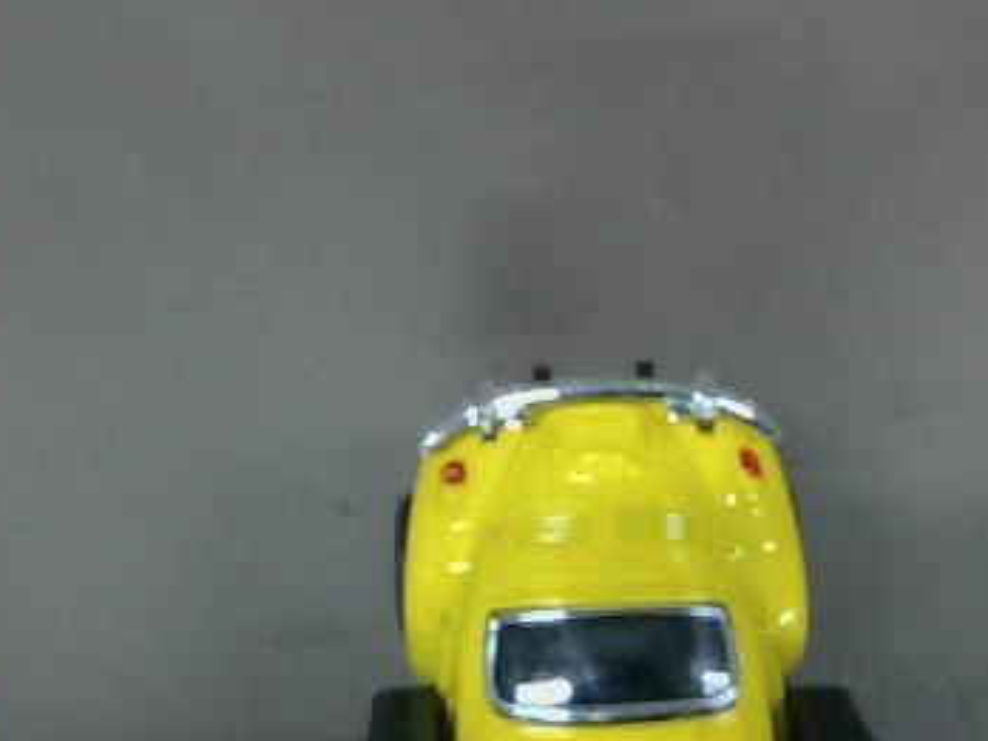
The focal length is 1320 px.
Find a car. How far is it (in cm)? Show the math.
Location: (600, 557)
Edge pixels: (415, 672), (787, 672)
Span in pixels = 787 - 415 = 372 px
Physical span ≈ 4.2 cm
Depth = focal length * physical span / span in pixels = 1320 * 4.2 / 372 = 14.9 cm
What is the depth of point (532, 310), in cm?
18.6
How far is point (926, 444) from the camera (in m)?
0.193
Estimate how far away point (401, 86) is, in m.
0.176
